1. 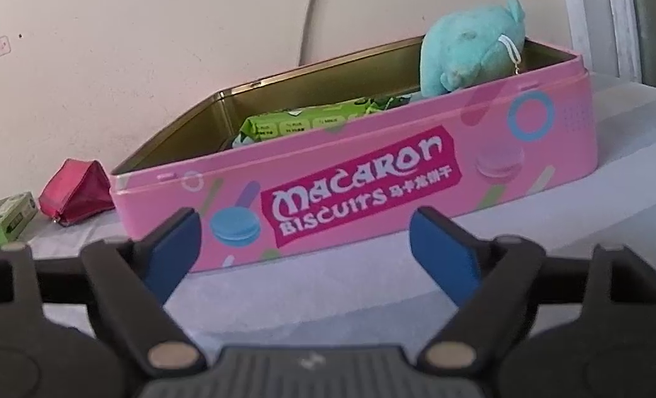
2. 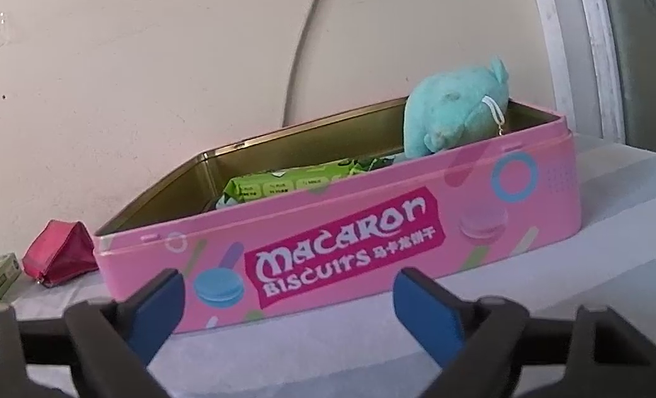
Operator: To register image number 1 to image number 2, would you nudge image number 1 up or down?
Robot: down
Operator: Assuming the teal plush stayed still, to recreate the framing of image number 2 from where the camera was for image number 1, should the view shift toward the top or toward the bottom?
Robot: toward the top
